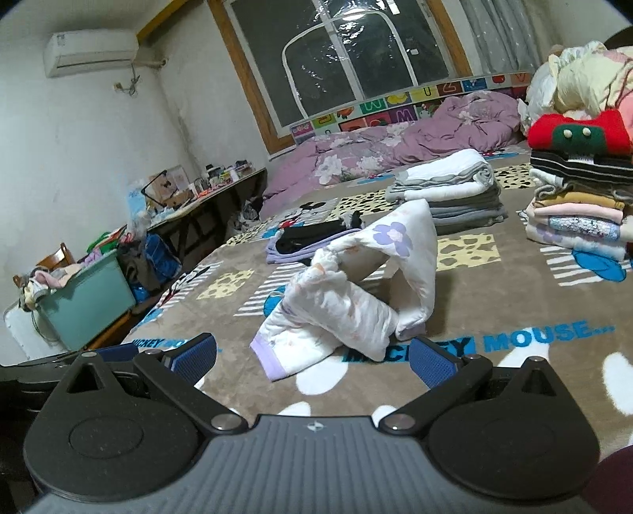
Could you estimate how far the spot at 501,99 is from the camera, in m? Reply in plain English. The spot at 501,99 sits 1.137 meters from the camera.
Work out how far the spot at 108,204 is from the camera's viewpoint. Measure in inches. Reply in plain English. From where the picture was taken, the spot at 108,204 is about 60.5 inches away.
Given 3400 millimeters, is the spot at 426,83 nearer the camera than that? Yes.
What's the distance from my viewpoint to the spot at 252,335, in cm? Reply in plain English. Along the camera's viewing axis, the spot at 252,335 is 49.6 centimeters out.
